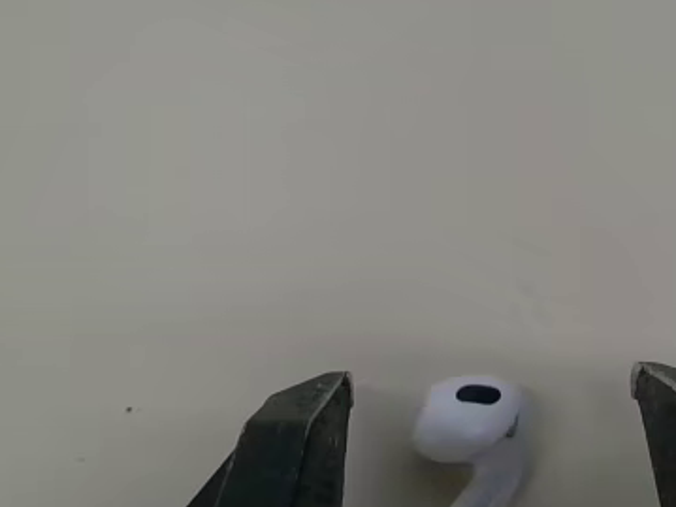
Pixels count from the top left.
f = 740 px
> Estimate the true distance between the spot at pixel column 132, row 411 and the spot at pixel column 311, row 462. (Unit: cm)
Around 4.0cm
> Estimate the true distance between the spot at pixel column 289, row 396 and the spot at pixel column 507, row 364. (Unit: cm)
Around 3.7cm
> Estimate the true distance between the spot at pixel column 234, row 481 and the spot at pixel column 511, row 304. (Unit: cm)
Around 5.8cm
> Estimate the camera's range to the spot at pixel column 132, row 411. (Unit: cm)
Around 10.5cm
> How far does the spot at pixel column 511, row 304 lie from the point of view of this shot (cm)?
Around 11.3cm
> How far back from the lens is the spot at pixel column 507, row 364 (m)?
Around 0.107m
